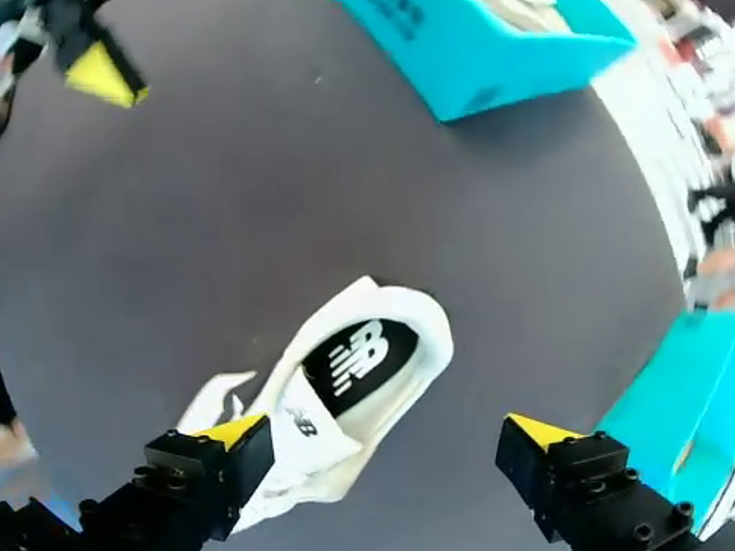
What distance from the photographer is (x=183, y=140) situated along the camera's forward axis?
0.862 feet

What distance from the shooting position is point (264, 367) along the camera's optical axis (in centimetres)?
25.4

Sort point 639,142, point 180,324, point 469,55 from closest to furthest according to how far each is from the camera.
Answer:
point 469,55 → point 180,324 → point 639,142

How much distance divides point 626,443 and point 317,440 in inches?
13.79

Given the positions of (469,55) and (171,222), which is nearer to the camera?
(469,55)

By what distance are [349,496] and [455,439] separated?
0.118m

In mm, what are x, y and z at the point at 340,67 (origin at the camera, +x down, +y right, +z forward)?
(-226, -33, 295)

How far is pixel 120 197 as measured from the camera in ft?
0.812

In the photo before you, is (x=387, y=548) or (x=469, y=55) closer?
(x=469, y=55)

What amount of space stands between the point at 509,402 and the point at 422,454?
103 mm

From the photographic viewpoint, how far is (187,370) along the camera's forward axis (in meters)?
0.243

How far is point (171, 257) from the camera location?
251 millimetres

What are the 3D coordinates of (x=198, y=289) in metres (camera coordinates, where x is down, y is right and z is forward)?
(0.010, -0.147, 0.252)

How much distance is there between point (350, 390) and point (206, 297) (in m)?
0.147

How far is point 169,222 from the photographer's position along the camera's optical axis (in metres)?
0.254

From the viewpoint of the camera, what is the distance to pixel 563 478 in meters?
0.055

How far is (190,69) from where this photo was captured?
0.271 m
